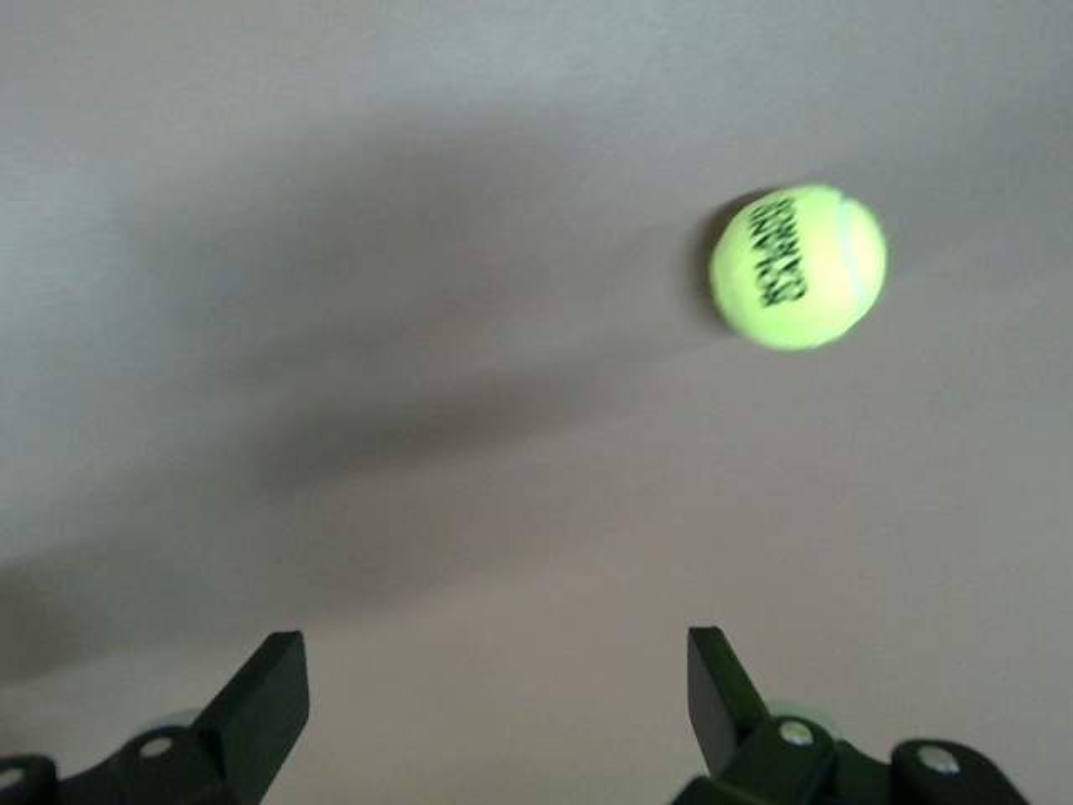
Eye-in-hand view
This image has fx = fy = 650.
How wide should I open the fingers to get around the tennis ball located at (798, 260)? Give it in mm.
68
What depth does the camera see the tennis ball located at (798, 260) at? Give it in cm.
25.0
